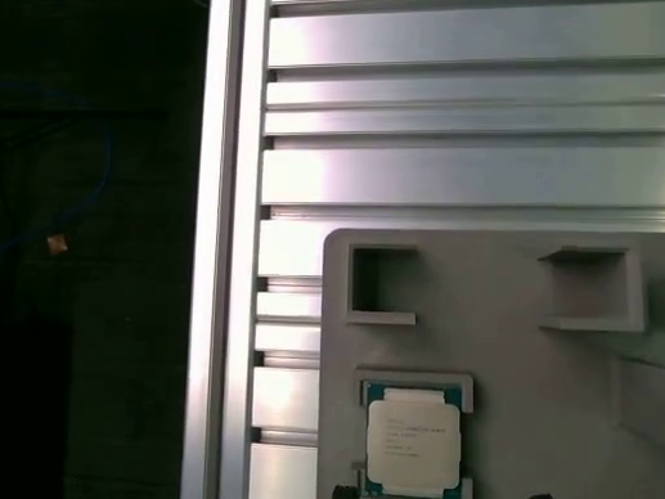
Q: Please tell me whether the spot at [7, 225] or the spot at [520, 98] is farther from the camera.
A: spot at [7, 225]
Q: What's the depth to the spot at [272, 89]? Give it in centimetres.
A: 28
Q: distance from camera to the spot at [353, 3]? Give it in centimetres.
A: 28
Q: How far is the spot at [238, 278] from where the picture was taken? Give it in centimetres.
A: 27
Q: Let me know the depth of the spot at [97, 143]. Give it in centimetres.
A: 119
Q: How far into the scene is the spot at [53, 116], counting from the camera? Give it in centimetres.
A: 121
